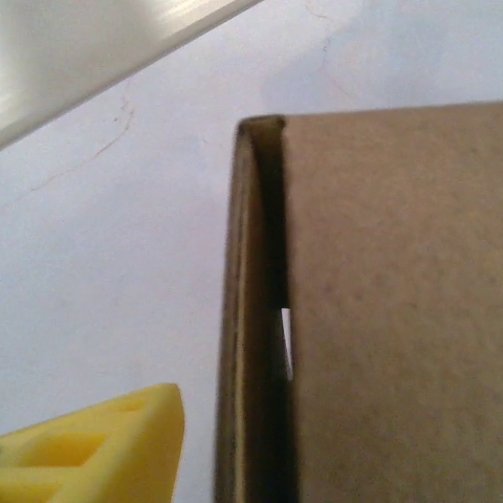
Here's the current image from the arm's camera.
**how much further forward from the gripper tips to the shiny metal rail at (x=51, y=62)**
Around 305 mm.

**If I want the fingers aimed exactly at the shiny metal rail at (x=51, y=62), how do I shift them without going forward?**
Left: 197 mm, then up: 66 mm.

